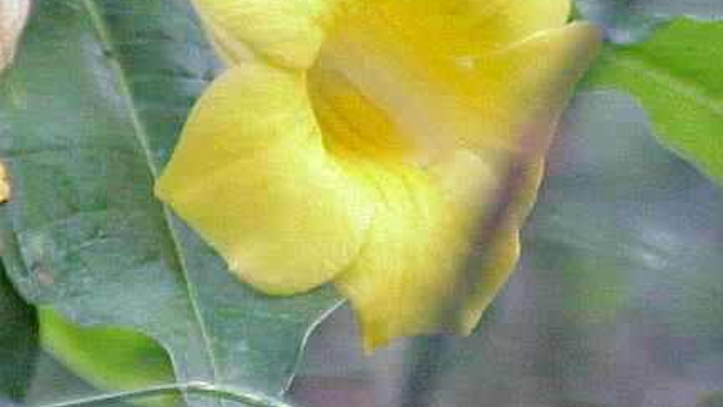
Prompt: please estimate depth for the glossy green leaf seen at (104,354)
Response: Roughly 34.1 centimetres.

